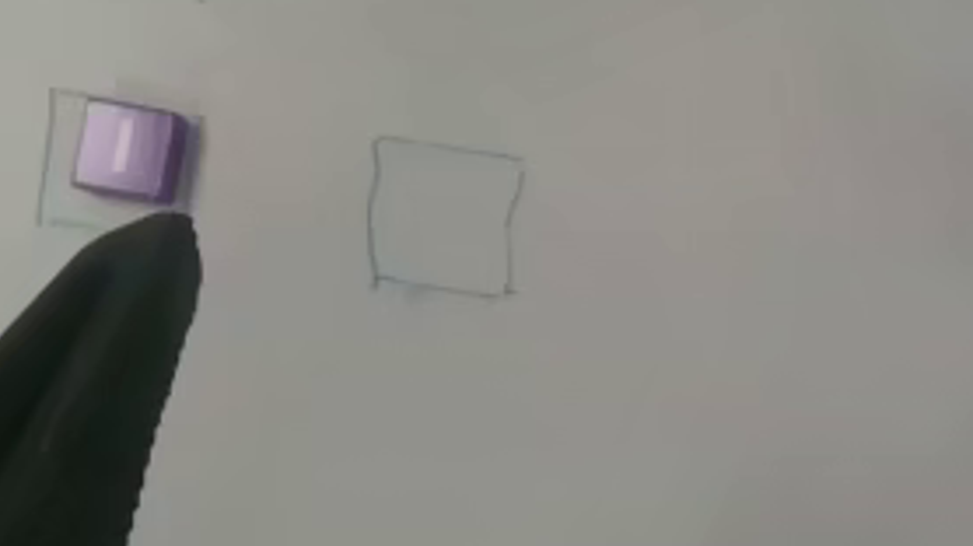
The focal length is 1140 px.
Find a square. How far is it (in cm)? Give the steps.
Location: (446, 190)
Edge pixels: (368, 209), (507, 225)
Apparent size = √((507 − 368)² + (225 − 209)²) = 140 px
True size ≈ 4.7 cm
Depth = focal length × true size / apparent size = 1140 × 4.7 / 140 = 38.3 cm
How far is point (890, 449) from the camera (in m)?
0.379
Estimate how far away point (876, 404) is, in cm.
38.0
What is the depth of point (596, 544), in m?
0.377
